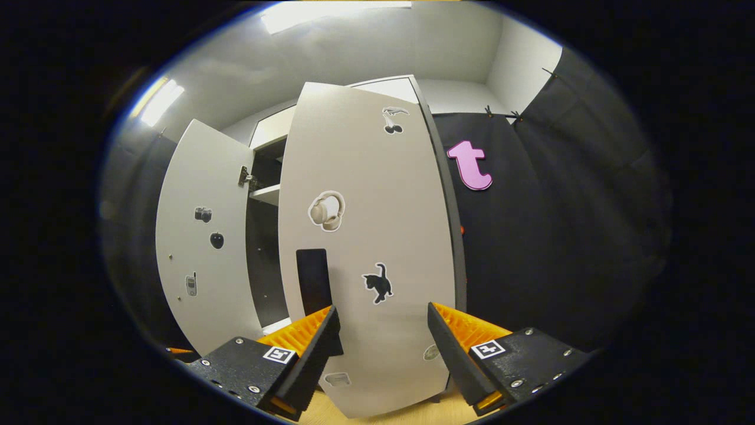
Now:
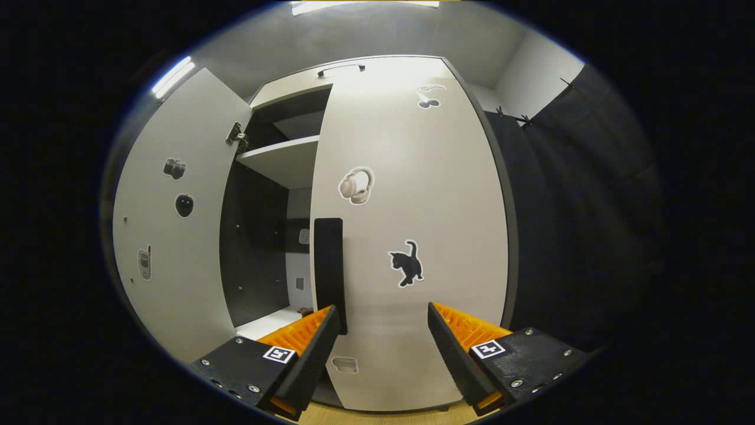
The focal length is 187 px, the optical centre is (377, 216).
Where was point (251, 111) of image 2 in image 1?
[252, 152]
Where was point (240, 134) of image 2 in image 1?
[249, 176]
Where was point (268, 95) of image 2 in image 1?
[264, 136]
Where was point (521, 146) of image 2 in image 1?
[511, 145]
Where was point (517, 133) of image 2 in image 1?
[507, 131]
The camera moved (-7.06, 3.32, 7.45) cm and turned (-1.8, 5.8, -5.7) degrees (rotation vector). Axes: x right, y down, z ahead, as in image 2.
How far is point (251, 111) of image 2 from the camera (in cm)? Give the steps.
Same point in image 1: (252, 152)
Lens distortion: too large to triangulate
Depth ≈ 31.0 cm
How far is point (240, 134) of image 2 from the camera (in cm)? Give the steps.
Same point in image 1: (249, 176)
Lens distortion: too large to triangulate
Depth ≈ 29.6 cm
